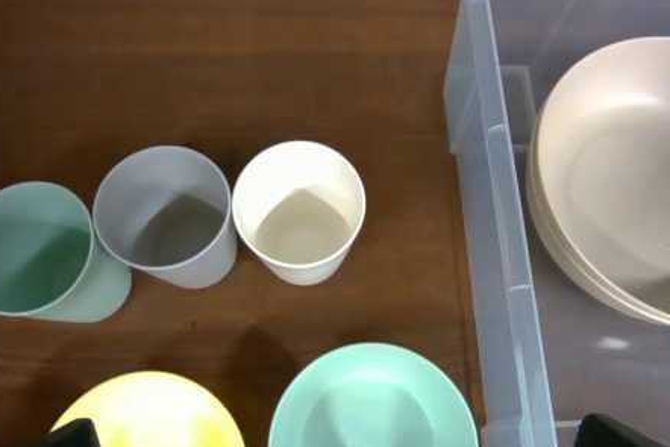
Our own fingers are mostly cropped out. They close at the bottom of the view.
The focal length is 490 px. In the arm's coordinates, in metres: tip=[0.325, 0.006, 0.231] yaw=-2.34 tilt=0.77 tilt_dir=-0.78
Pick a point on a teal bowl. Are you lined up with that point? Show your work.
Teal bowl: pixel (375, 434)
Going straight down, the gripper lands at: (337, 433)
Gap right in the picture ≈ 0.025 m
Gap up in the picture ≈ 0.000 m
Picture right, in the arm's axes = (cos(yaw), sin(yaw)) = (cos(-2.34), sin(-2.34)) = (-0.696, -0.718)
Picture up, in the arm's axes = (-sin(yaw), cos(yaw)) = (0.718, -0.696)
Move = gap right × picture right + gap up × picture up = 0.025 × (-0.696, -0.718) + 0.000 × (0.718, -0.696) = (-0.017, -0.018) m
Target = tip + move = (0.325, 0.006) + (-0.017, -0.018) = (0.308, -0.012) m
Length of the move = √((-0.017)² + (-0.018)²) = 0.025 m
Lined up (within 0.02 m)? 0.025 ≥ 0.02, so no
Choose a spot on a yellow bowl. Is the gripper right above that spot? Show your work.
Yellow bowl: pixel (172, 443)
Going straight down, the gripper lands at: (337, 433)
Gap right in the picture ≈ -0.108 m
Gap up in the picture ≈ -0.007 m
Picture right, in the arm's axes = (cos(yaw), sin(yaw)) = (cos(-2.34), sin(-2.34)) = (-0.696, -0.718)
Picture up, in the arm's axes = (-sin(yaw), cos(yaw)) = (0.718, -0.696)
Move = gap right × picture right + gap up × picture up = -0.108 × (-0.696, -0.718) + (-0.007) × (0.718, -0.696) = (0.070, 0.082) m
Target = tip + move = (0.325, 0.006) + (0.070, 0.082) = (0.395, 0.088) m
Length of the move = √(0.070² + 0.082²) = 0.108 m
Lined up (within 0.02 m)? 0.108 ≥ 0.02, so no
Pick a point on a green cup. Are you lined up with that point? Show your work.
Green cup: pixel (37, 270)
Going straight down, the gripper lands at: (337, 433)
Gap right in the picture ≈ -0.201 m
Gap up in the picture ≈ 0.101 m
Picture right, in the arm's axes = (cos(yaw), sin(yaw)) = (cos(-2.34), sin(-2.34)) = (-0.696, -0.718)
Picture up, in the arm's axes = (-sin(yaw), cos(yaw)) = (0.718, -0.696)
Move = gap right × picture right + gap up × picture up = -0.201 × (-0.696, -0.718) + 0.101 × (0.718, -0.696) = (0.212, 0.074) m
Target = tip + move = (0.325, 0.006) + (0.212, 0.074) = (0.537, 0.080) m
Length of the move = √(0.212² + 0.074²) = 0.225 m
Lined up (within 0.02 m)? 0.225 ≥ 0.02, so no
